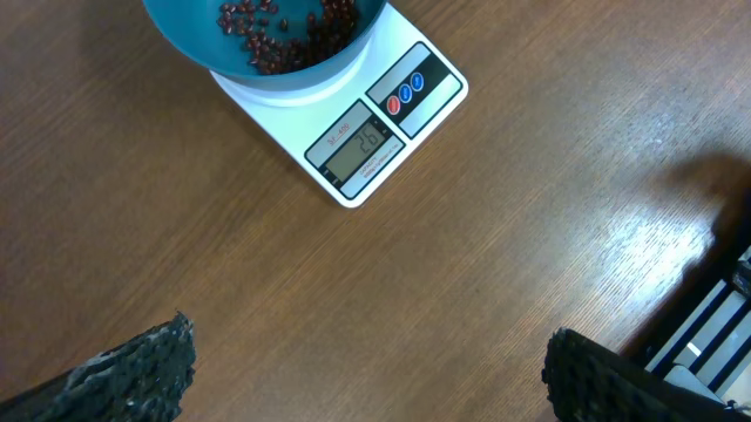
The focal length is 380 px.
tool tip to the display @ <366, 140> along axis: 242 millimetres
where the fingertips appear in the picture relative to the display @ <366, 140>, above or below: below
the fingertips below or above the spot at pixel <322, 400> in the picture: above
